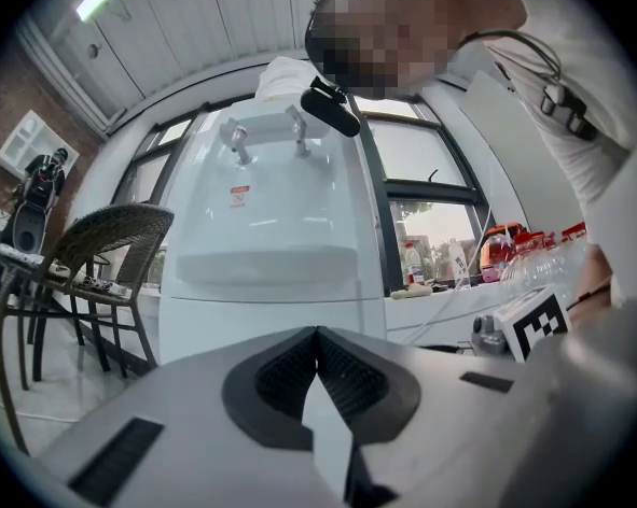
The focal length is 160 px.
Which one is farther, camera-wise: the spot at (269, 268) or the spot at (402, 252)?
the spot at (402, 252)
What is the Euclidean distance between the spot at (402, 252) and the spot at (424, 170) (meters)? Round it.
around 0.73 metres
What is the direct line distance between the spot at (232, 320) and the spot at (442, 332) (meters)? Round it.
around 0.64 metres
